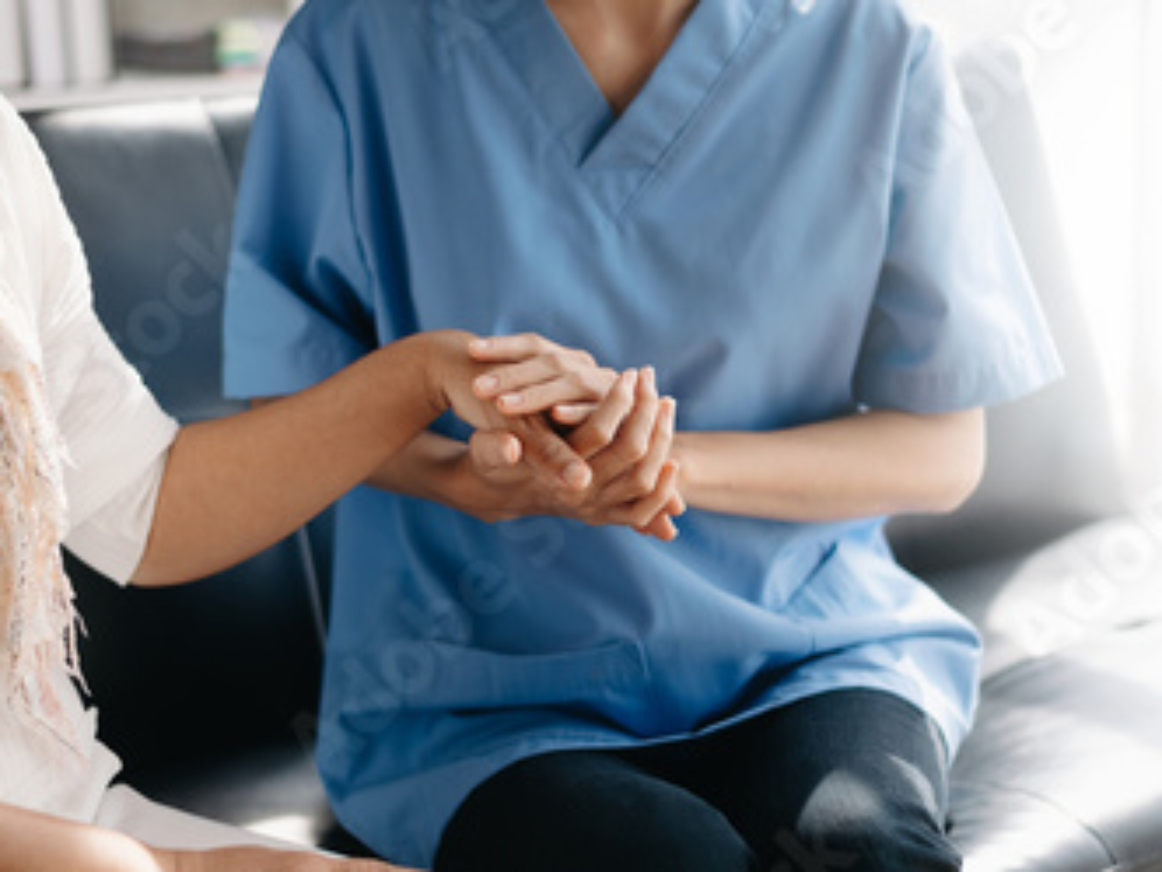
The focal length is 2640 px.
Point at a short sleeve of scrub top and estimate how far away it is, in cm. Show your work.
Pixel: (946, 267)
Edges: (925, 33), (957, 407)
Size in the image = √((957 − 925)² + (407 − 33)²) = 375 px
Real size ≈ 23.6 cm
Distance = focal length × real size ÷ size in the image = 2640 × 23.6 ÷ 375 = 166.1 cm
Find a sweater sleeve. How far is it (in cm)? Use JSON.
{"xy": [75, 344], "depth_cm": 151.0}
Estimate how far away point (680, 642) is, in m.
1.616
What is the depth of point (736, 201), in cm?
163.7
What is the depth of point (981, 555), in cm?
219.5
